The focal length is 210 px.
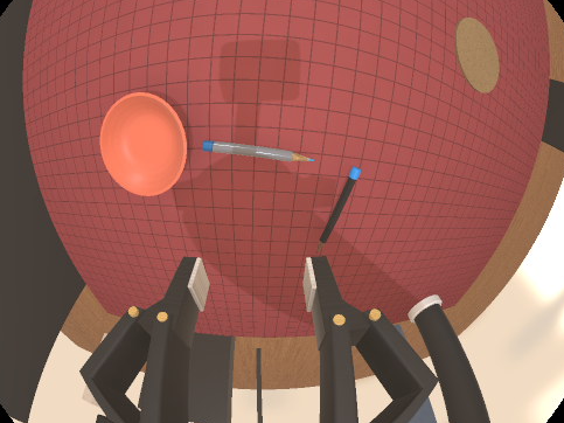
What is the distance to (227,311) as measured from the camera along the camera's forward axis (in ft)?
1.071

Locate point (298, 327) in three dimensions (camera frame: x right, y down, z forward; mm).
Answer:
(32, 227, 370)

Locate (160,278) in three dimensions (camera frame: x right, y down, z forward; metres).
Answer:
(-0.187, 0.104, 0.279)

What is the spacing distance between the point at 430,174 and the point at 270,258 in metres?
0.232

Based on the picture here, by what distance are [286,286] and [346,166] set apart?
0.190 meters

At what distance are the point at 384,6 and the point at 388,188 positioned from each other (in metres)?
0.203

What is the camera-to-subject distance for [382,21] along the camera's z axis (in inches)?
5.05

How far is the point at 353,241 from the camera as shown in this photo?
261 mm

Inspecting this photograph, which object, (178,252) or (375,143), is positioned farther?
(178,252)

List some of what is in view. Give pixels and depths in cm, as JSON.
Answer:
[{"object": "pencil", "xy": [339, 206], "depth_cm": 22.1}, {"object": "pen", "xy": [252, 151], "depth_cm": 18.4}, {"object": "bowl", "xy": [143, 144], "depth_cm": 17.4}]

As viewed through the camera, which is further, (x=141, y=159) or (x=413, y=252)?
(x=413, y=252)

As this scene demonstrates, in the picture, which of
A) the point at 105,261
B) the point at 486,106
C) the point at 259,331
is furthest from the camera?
the point at 259,331

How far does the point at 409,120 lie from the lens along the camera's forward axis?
18.3 centimetres

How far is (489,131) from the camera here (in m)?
0.185

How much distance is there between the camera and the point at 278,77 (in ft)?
0.524

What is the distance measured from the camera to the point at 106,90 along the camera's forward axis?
0.140m

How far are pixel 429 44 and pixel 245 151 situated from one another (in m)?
0.231

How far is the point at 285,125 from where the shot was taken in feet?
0.601
